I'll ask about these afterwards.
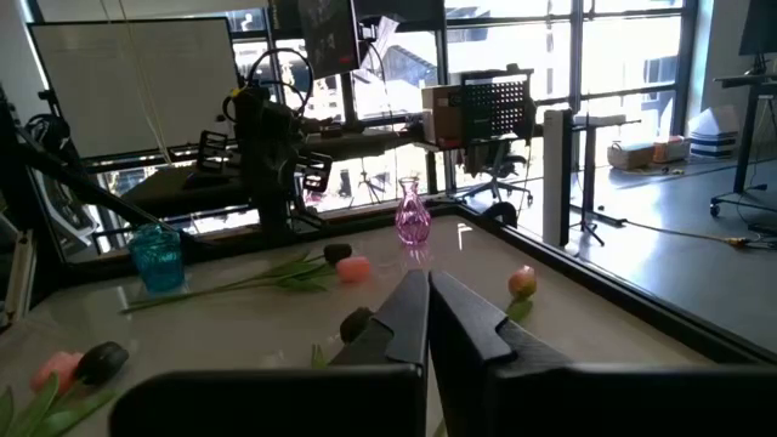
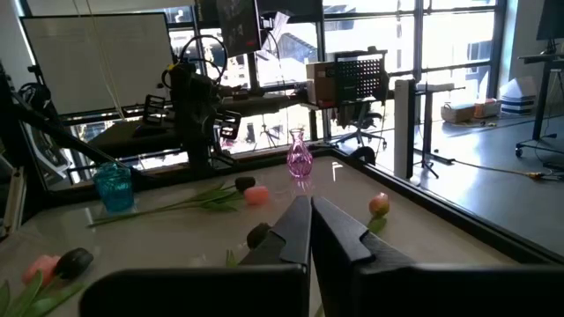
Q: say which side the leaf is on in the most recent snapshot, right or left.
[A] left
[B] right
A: A
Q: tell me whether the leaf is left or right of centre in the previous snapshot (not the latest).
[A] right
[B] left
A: B
